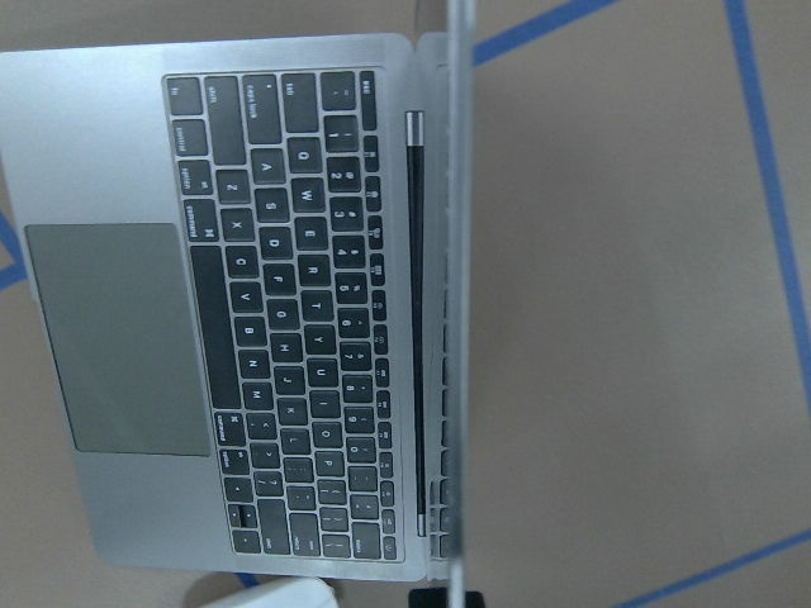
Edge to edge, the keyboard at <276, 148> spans 9.2 centimeters.
